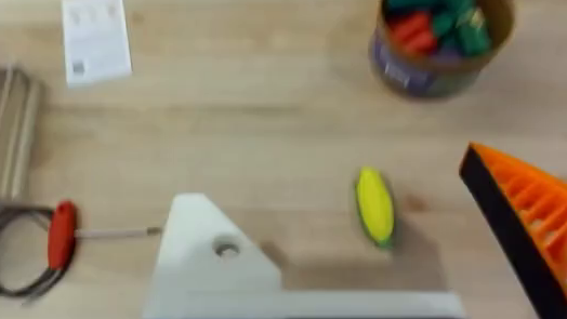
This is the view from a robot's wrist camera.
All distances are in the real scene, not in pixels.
Q1. Straight-line distance, the spot at pixel (196,74) to the spot at pixel (200,123)? Tell me briefly.
A1. Estimated: 8.9 centimeters.

Q2. At what distance from the camera does the spot at pixel (196,74) appear? Tell me briefly.
A2. Estimated at 57.2 centimeters.

Q3. Give the 3D distance separating the spot at pixel (88,187) and the spot at pixel (361,108). Tell me briefly.
A3. Estimated: 36.6 centimeters.

Q4. Does the gap between the lens and the spot at pixel (361,108) exceed 20 centimeters? True or false?
A4. True.

Q5. How far does the camera sit from the spot at pixel (147,136)? Tell me briefly.
A5. It's 53.3 centimeters away.

Q6. Depth estimate for the spot at pixel (514,53), please. Tell me briefly.
A6. Its depth is about 53.7 centimeters.

Q7. How far is the spot at pixel (559,48) from where the picture was taken? Tell me briefly.
A7. Roughly 53.5 centimeters from the viewpoint.

Q8. distance from camera to the spot at pixel (88,187)? Tell me briefly.
A8. Depth: 49.9 centimeters.

